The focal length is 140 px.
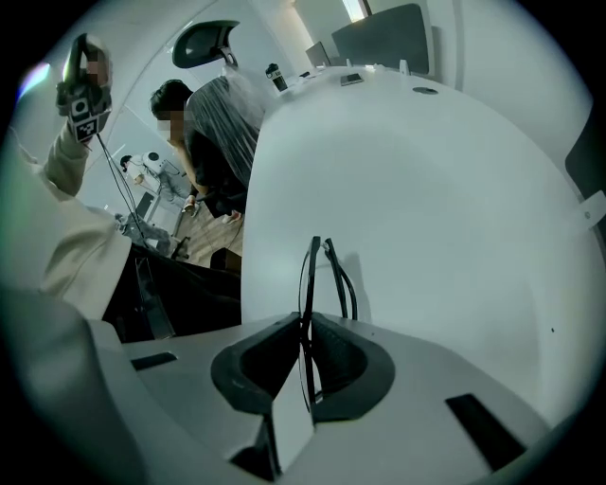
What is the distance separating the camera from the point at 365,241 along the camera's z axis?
0.136 meters

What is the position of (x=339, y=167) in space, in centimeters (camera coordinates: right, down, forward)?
(4.9, -10.9, 18.7)

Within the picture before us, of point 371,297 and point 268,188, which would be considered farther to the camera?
point 268,188

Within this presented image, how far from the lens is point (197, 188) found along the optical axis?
0.619 m

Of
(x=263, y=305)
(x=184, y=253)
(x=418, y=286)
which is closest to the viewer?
(x=418, y=286)

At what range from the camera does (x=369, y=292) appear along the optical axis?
0.118 meters

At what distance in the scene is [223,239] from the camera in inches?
60.45

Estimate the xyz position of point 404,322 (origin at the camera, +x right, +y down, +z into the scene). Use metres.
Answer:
(0.083, 0.066, 0.096)

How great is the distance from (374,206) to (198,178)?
782 mm

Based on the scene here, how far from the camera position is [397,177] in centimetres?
14.5

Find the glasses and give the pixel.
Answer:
(308, 283)

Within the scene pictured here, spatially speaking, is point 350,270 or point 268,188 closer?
point 350,270

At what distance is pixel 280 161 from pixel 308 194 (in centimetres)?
12.7

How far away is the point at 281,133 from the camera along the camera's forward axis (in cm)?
32.2

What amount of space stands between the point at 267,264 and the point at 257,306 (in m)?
0.053

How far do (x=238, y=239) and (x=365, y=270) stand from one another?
4.895 feet

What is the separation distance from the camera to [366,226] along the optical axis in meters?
0.141

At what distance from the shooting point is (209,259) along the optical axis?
153.3cm
